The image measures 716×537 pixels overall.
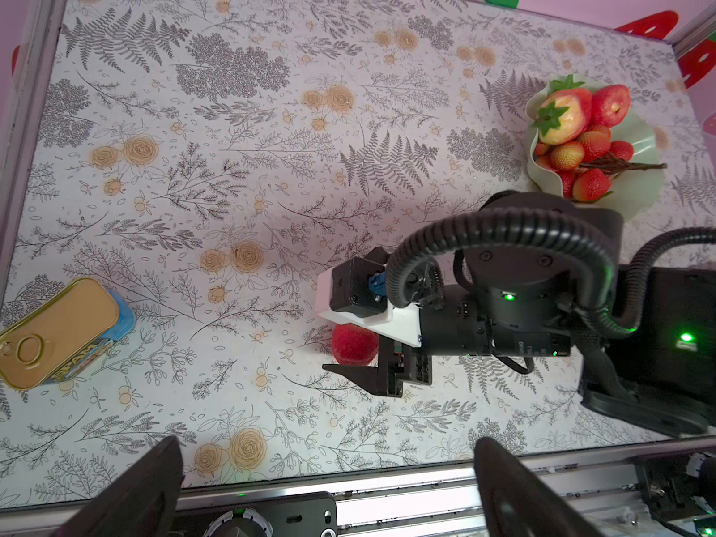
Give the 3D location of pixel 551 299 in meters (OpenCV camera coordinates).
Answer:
(0.092, 0.014, 0.154)

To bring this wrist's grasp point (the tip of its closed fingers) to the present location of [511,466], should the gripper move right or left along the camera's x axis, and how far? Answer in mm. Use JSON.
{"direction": "right", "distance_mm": 49}

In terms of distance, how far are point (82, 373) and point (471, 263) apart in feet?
1.23

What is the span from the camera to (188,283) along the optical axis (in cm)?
33.1

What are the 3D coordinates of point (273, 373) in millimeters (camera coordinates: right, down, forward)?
(-98, 113, 332)

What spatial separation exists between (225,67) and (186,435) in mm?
443

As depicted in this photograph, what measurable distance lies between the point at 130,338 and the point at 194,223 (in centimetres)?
13.9

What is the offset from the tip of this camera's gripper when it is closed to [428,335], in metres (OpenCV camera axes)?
(0.060, -0.007, 0.134)

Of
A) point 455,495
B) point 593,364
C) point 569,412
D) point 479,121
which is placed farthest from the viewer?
point 479,121

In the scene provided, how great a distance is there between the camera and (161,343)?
0.31 metres

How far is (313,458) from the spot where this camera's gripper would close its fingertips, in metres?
0.27

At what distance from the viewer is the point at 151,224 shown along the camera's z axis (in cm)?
33.6

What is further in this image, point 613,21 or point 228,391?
point 613,21

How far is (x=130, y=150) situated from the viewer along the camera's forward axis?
1.148 feet

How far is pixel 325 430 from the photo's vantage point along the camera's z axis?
333 millimetres

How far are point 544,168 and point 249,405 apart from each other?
510mm

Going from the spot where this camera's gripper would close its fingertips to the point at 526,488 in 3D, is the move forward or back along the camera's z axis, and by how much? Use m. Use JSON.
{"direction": "back", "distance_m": 0.019}

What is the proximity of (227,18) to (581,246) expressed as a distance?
1.765 feet

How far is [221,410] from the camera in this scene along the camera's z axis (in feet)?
1.01

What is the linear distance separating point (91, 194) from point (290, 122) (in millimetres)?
259

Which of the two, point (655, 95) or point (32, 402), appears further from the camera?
point (655, 95)

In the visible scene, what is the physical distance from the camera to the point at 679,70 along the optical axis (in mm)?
702

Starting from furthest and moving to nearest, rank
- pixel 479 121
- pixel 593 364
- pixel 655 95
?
pixel 655 95
pixel 479 121
pixel 593 364

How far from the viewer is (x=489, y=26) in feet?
1.91

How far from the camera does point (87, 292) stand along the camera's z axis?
9.71 inches

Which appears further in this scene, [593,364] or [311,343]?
[311,343]

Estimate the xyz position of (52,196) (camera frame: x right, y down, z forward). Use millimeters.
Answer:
(-348, -78, 314)
